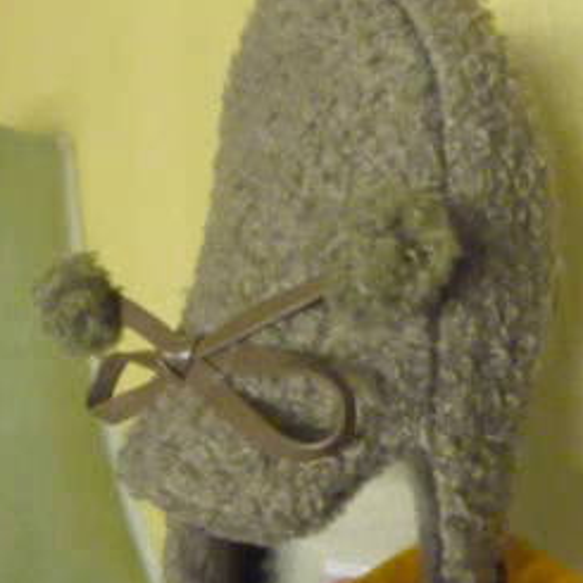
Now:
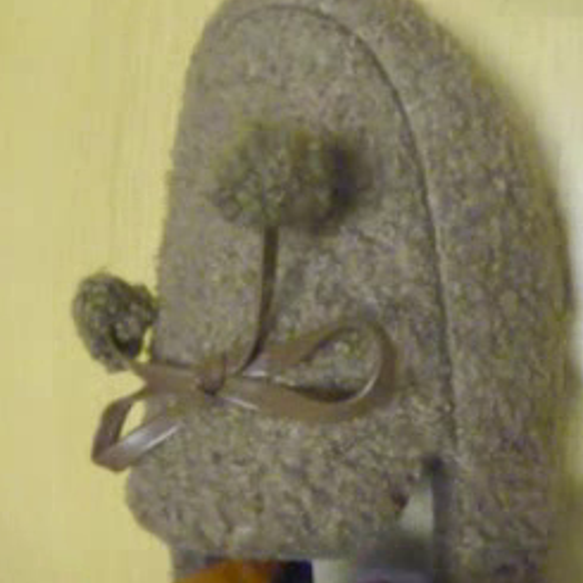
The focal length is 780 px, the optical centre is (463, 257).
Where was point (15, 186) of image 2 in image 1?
hidden
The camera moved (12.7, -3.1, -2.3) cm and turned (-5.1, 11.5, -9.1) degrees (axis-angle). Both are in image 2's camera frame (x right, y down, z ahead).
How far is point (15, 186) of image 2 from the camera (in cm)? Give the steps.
Same point in image 1: hidden, so can't triangulate
Depth: about 24.8 cm
